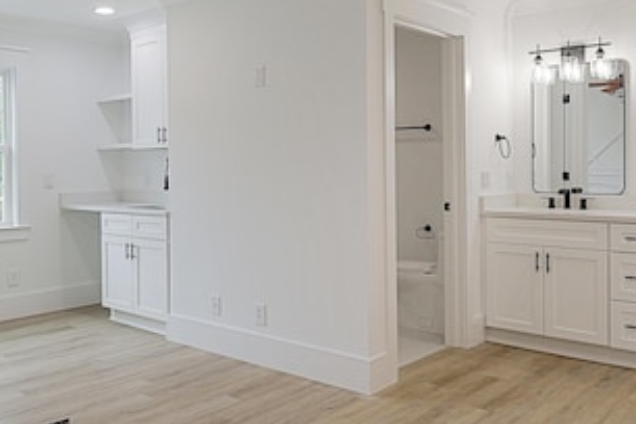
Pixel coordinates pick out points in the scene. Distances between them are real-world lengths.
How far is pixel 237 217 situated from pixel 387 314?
1146 mm

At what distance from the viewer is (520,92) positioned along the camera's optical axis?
513cm

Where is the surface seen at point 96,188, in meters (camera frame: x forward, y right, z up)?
(5.97, -2.10, 0.23)

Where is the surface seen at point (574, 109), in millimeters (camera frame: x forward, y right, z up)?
(4885, 1836, 758)

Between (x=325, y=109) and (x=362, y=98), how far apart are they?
26cm

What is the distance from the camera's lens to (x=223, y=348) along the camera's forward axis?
440cm

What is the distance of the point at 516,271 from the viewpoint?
4680mm

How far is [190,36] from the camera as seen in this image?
14.6 ft

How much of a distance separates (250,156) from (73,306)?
272 cm

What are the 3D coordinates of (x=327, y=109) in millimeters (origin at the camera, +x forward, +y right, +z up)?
(3773, 43, 604)

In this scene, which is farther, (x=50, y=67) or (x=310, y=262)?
(x=50, y=67)

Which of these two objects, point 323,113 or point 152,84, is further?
point 152,84

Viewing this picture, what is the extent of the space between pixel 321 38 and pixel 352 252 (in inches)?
49.3

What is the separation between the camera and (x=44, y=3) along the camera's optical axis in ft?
15.5

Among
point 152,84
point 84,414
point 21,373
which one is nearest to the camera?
point 84,414

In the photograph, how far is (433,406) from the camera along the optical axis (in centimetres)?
358

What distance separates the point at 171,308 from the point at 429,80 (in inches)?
108

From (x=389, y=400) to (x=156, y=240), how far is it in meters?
2.15

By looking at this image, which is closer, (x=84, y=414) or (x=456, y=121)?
(x=84, y=414)

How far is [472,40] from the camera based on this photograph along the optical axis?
4.65 m

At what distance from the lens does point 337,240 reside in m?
3.79

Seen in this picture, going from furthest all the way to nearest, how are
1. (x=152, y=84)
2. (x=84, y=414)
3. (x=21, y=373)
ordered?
1. (x=152, y=84)
2. (x=21, y=373)
3. (x=84, y=414)

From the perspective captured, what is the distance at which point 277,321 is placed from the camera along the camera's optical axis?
162 inches
